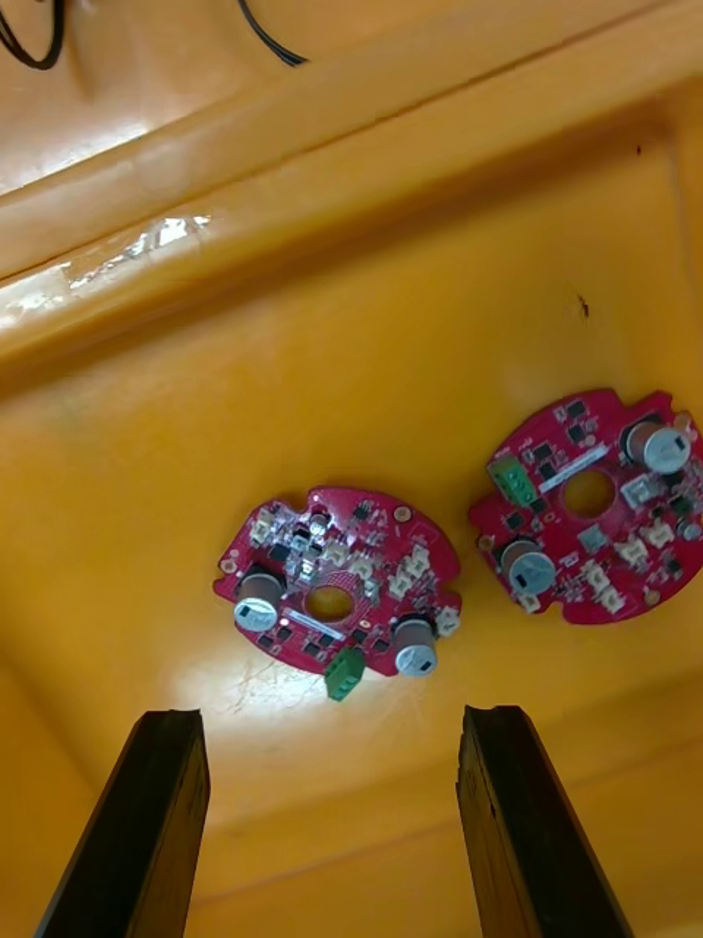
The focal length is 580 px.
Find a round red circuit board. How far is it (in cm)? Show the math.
Location: (651, 538)
Endpoints: (586, 393), (586, 623)
Span in pixels = 623 − 393 = 230 px
Real span ≈ 9.1 cm
Distance = focal length × real span ÷ span in pixels = 580 × 9.1 ÷ 230 = 22.9 cm
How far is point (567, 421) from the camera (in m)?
0.21
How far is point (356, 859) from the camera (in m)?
0.28
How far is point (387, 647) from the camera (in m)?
0.23
